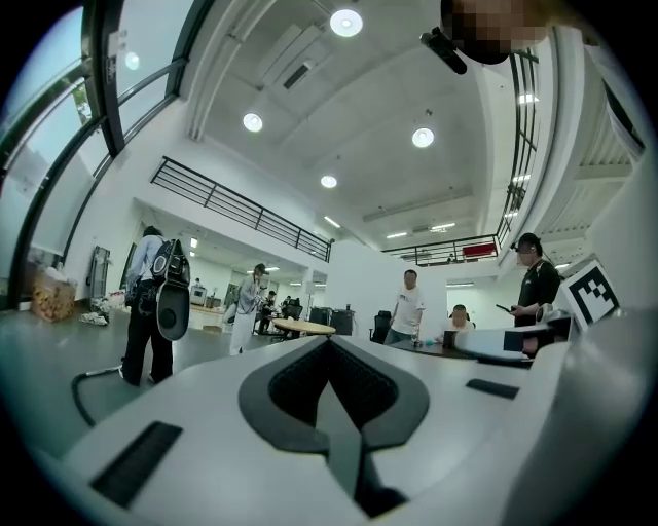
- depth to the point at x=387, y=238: 668 centimetres.
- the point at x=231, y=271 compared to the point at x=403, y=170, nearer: The point at x=403, y=170.
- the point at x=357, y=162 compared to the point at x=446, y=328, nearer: The point at x=446, y=328.
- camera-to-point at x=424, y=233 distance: 598 centimetres.
